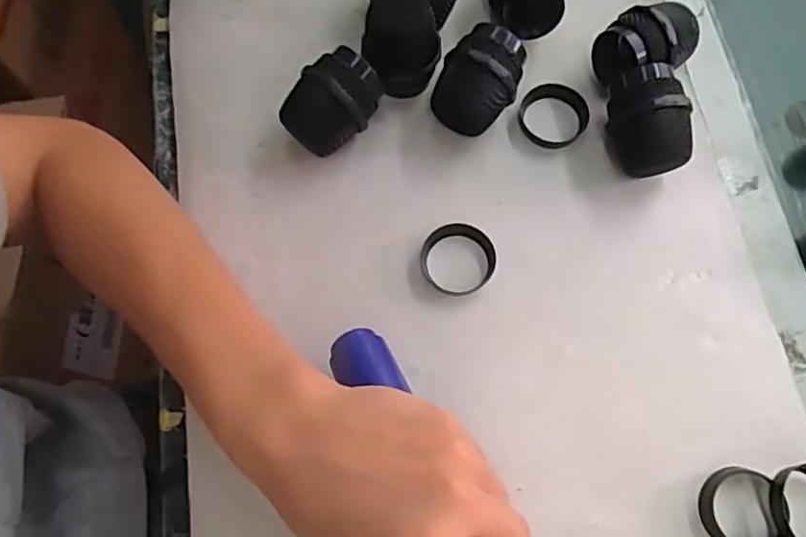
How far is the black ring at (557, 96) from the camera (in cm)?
38.5
